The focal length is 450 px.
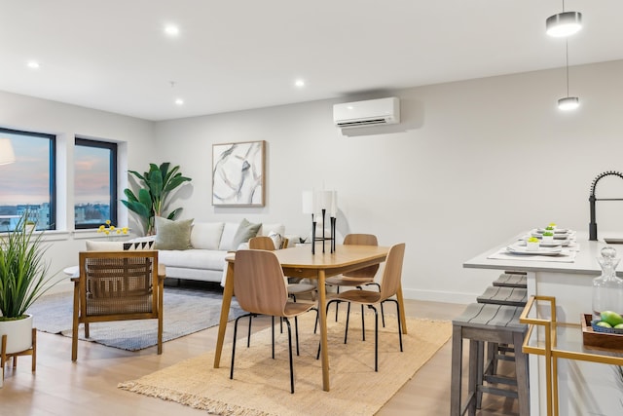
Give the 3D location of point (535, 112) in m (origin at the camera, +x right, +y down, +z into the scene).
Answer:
(2.37, -1.01, 4.70)

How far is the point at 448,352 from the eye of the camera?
3348 millimetres

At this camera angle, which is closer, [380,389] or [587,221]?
[380,389]

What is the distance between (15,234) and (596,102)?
16.9 feet

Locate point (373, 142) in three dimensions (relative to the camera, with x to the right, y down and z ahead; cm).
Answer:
(76, -81, 551)

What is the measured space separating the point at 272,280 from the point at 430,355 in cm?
144

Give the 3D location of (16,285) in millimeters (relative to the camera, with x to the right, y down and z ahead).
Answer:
(-1866, 492, 2816)

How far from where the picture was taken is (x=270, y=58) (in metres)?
4.27

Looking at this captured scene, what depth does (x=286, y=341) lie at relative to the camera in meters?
3.56

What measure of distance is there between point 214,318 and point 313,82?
2.76m

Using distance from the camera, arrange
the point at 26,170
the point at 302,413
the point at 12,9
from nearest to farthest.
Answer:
the point at 302,413
the point at 12,9
the point at 26,170

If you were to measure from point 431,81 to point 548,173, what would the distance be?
1596mm

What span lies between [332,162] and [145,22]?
2.94 m

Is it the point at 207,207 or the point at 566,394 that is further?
the point at 207,207

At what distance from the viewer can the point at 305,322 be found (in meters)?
4.12

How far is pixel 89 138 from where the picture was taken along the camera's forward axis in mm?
6547

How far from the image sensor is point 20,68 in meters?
4.52

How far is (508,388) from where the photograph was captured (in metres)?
2.68

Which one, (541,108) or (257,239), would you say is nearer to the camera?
(257,239)

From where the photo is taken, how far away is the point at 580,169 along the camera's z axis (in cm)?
451

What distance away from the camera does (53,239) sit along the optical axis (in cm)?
577

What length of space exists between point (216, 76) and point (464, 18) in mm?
2631

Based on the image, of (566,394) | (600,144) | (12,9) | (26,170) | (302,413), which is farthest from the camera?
(26,170)
